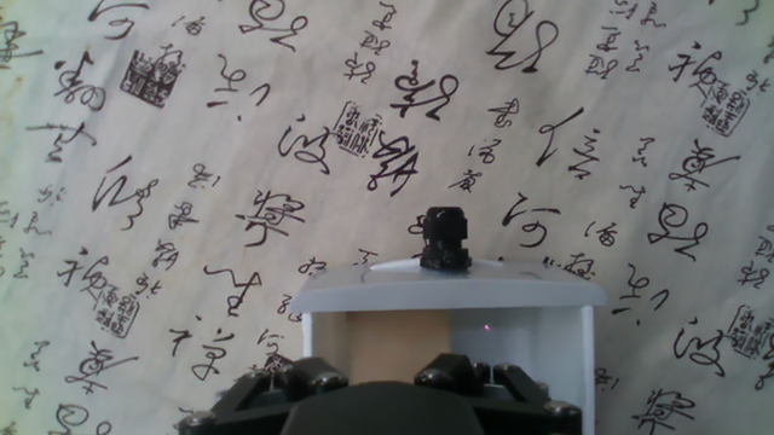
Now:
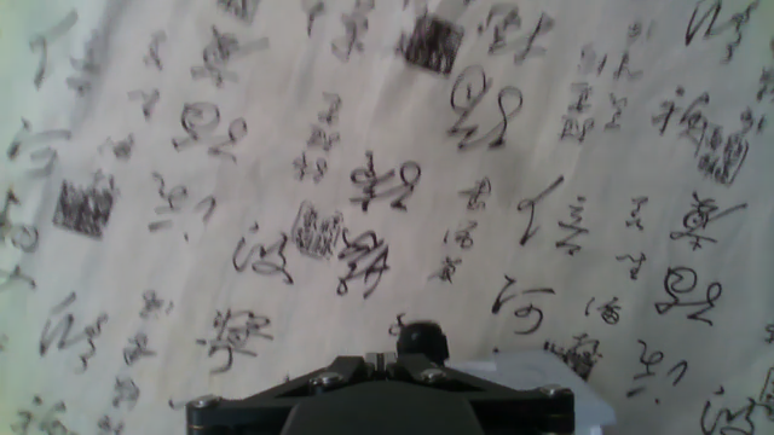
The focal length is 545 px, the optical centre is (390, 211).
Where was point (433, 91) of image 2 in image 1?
[479, 13]
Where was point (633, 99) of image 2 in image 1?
[654, 48]
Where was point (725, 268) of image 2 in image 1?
[713, 211]
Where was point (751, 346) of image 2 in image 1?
[727, 284]
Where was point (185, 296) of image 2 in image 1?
[231, 172]
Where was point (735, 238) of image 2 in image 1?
[727, 185]
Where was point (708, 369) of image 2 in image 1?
[686, 298]
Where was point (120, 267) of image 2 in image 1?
[176, 137]
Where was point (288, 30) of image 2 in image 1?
out of view
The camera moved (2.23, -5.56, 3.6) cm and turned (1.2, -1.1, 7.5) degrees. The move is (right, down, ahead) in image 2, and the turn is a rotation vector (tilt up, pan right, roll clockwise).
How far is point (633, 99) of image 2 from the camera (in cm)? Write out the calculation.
Match in image 1: (654, 48)
Lens distortion: small
With the camera's turn undone = (654, 48) rotated by (-1.2, 1.1, -7.5) degrees = (642, 25)
Disparity in y = 25 - 99 = -74 px
Pixels from centre = 25 - 211 = -186 px
Depth = (focal length * move down - pixels from centre * move ahead) / disparity = (545 * (-5.56) - (-186) * 3.6) / (-74) = (-3030.2 - (-669.6)) / (-74) = -2360.6 / (-74) = 31.9 cm
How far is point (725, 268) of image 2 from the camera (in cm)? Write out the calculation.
Match in image 1: (713, 211)
Lens distortion: small
With the camera's turn undone = (713, 211) rotated by (-1.2, 1.1, -7.5) degrees = (725, 179)
Disparity in y = 179 - 268 = -89 px
Pixels from centre = 179 - 211 = -32 px
Depth = (focal length * move down - pixels from centre * move ahead) / disparity = (545 * (-5.56) - (-32) * 3.6) / (-89) = (-3030.2 - (-115.2)) / (-89) = -2915 / (-89) = 32.8 cm
